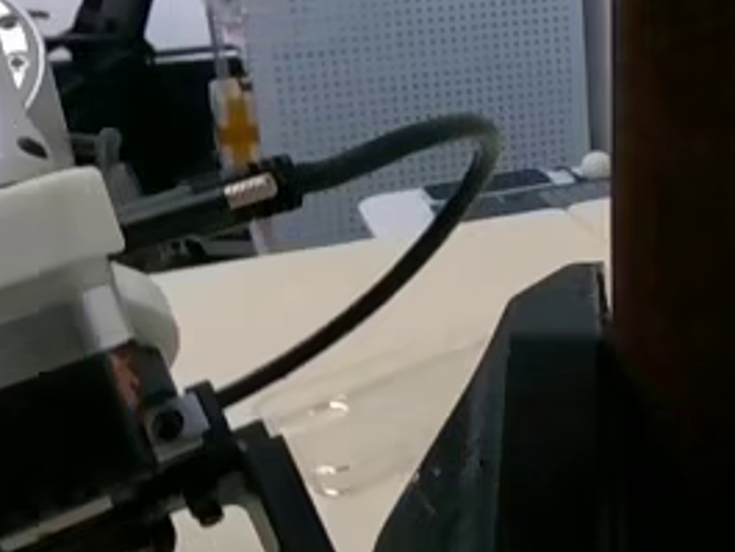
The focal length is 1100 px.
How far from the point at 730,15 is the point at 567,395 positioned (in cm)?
2.6

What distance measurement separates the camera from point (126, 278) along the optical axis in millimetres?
204

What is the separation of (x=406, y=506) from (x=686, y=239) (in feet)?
0.079

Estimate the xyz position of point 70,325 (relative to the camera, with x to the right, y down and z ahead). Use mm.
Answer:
(-47, 8, 187)

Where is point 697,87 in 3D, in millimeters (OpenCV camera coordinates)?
(21, -12, 66)

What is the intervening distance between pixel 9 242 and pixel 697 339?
0.135 m

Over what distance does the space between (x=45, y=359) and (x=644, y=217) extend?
135 mm

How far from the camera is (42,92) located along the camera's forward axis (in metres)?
0.249

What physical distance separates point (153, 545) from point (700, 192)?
0.167m

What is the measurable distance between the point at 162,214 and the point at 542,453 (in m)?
0.166

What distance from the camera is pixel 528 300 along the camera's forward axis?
0.082 m

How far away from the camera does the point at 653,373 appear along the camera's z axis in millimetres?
72

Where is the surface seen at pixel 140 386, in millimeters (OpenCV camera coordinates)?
(-38, 19, 199)

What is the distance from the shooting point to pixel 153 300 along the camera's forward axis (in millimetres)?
217

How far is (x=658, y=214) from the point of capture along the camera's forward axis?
0.069 m

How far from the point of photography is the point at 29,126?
230mm

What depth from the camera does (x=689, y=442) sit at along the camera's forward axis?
0.072 metres

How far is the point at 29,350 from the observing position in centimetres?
18.5
